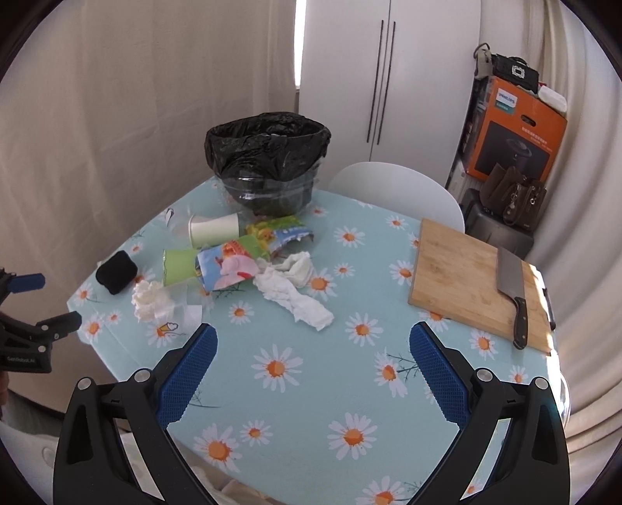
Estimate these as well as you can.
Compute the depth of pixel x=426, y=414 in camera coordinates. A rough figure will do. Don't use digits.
twenty-three centimetres
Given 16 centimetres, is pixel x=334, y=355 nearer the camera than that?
no
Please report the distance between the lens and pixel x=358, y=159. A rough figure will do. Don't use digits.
one hundred thirty-eight centimetres
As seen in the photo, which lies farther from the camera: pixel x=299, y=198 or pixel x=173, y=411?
pixel x=299, y=198
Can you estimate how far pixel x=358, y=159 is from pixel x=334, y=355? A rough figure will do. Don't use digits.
one hundred thirty-four centimetres
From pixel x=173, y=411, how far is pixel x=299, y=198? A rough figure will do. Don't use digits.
forty-three centimetres
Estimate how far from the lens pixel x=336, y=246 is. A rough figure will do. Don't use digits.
forty-five centimetres
